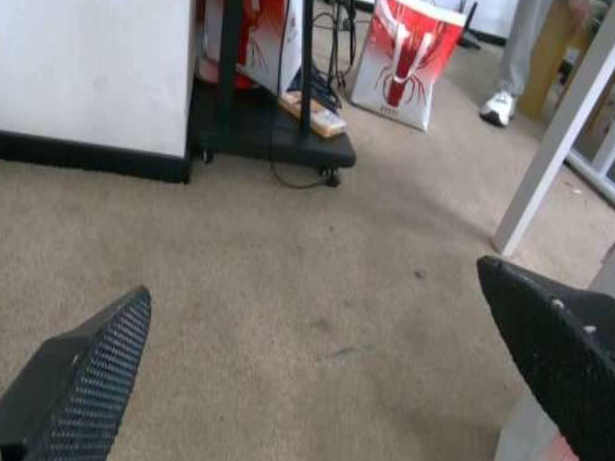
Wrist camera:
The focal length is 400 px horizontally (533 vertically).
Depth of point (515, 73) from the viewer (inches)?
70.1 inches
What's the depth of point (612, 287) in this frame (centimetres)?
48.3 centimetres
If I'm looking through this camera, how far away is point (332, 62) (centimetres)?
143.1 centimetres
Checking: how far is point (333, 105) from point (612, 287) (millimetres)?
850 millimetres
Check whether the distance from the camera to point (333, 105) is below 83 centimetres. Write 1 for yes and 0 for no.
0
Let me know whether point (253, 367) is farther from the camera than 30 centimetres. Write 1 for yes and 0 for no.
1
